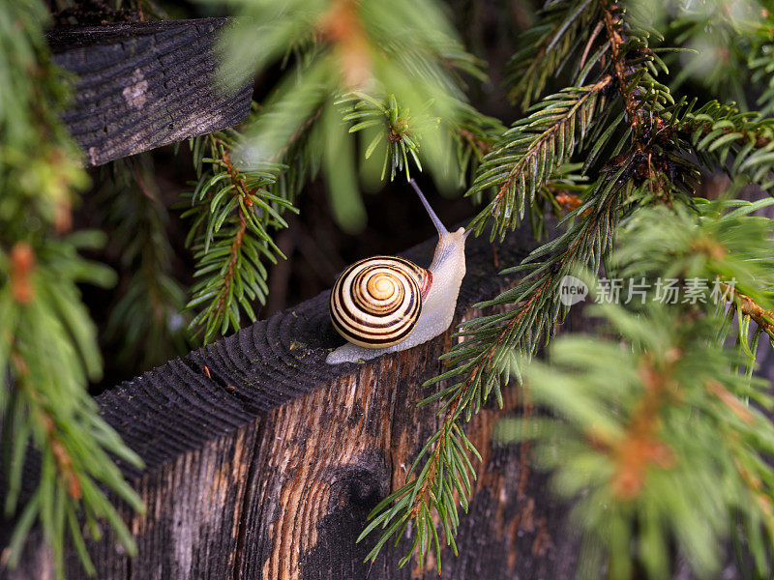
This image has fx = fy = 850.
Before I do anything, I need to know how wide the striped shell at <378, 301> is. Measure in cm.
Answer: 1.9
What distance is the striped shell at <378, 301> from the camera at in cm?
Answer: 18.1
